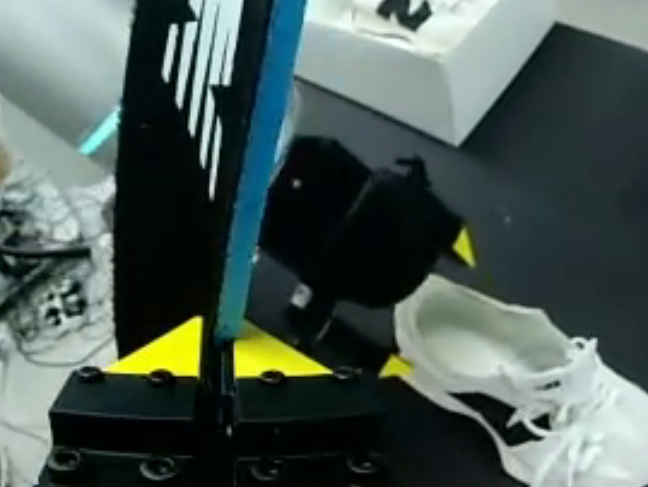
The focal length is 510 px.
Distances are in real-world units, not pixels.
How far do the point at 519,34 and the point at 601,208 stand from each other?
0.856ft

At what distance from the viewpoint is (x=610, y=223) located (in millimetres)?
500

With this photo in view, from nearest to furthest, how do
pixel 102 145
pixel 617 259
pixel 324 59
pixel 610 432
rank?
pixel 102 145 < pixel 610 432 < pixel 617 259 < pixel 324 59

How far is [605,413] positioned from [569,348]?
0.065m

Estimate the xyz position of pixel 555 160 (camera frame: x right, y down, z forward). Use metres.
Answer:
(0.282, -0.085, 0.567)

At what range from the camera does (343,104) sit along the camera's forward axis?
0.737 metres

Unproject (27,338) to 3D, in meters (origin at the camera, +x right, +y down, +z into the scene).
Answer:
(-1.080, 0.407, 1.676)

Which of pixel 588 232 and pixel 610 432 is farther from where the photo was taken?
pixel 588 232

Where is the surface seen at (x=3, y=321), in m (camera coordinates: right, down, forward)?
(-1.249, 0.373, 1.751)

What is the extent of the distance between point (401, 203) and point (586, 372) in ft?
0.726

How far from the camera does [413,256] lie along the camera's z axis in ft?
0.896

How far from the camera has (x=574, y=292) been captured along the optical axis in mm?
475

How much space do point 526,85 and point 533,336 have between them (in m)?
0.396

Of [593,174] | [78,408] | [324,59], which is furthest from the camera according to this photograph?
[324,59]

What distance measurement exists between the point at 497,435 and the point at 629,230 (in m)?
0.261

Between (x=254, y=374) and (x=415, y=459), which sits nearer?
(x=254, y=374)

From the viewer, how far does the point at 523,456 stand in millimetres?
378

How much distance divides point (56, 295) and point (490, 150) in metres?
1.712

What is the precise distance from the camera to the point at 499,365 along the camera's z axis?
408mm

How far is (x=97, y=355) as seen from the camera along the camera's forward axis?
156.2cm

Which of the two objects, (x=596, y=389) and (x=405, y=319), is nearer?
(x=596, y=389)

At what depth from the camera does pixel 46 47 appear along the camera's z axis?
184 mm

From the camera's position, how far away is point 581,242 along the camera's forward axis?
501 millimetres
